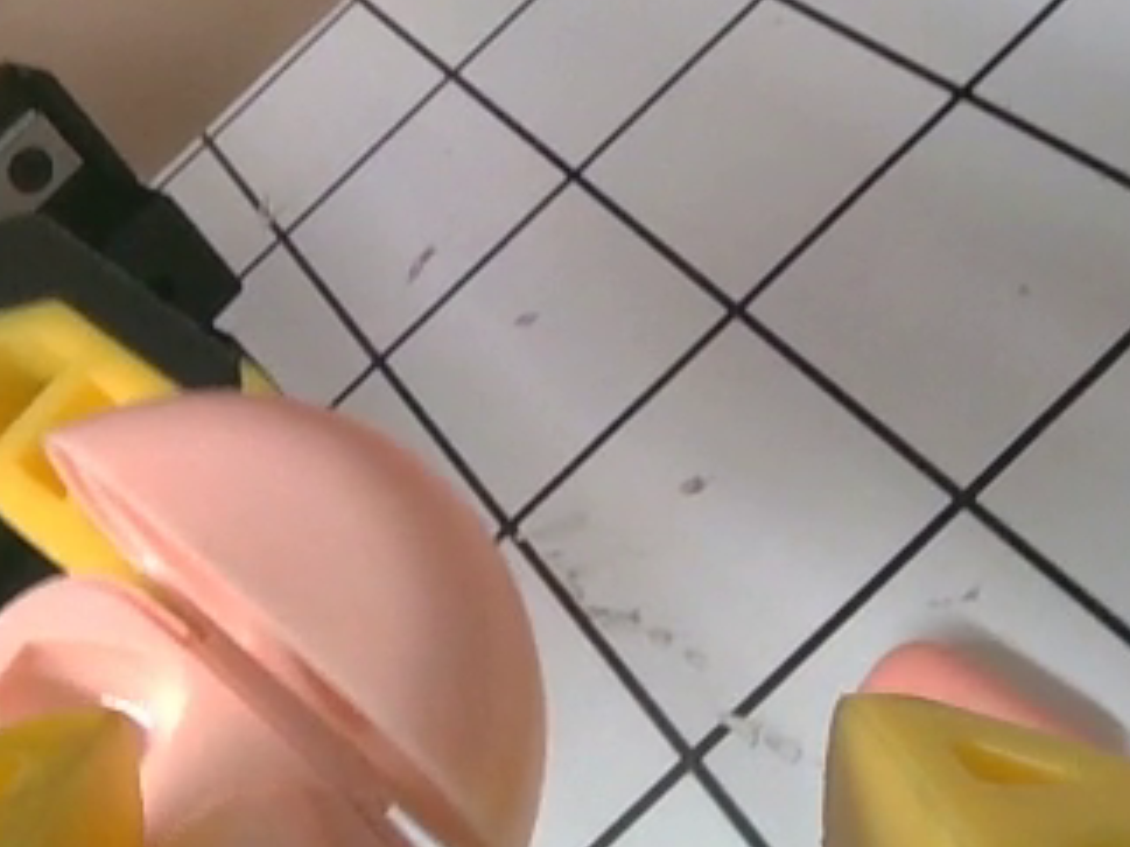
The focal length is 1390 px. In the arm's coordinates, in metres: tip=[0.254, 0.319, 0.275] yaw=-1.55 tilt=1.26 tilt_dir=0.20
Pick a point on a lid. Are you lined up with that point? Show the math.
Lid: pixel (330, 568)
Where the gripper would land, going straight down: (481, 776)
Gap right in the picture: about -0.001 m
Gap up in the picture: about 0.007 m
Picture right, in the arm's axes = (cos(yaw), sin(yaw)) = (cos(-1.55), sin(-1.55)) = (0.021, -1.000)
Picture up, in the arm's axes = (-sin(yaw), cos(yaw)) = (1.000, 0.021)
Move = gap right * picture right + gap up * picture up = -0.001 * (0.021, -1.000) + 0.007 * (1.000, 0.021) = (0.007, 0.001) m
Target = tip + move = (0.254, 0.319) + (0.007, 0.001) = (0.261, 0.320) m
Length of the move = sqrt(0.007^2 + 0.001^2) = 0.007 m
Lined up (within 0.02 m)? 0.007 < 0.02, so yes
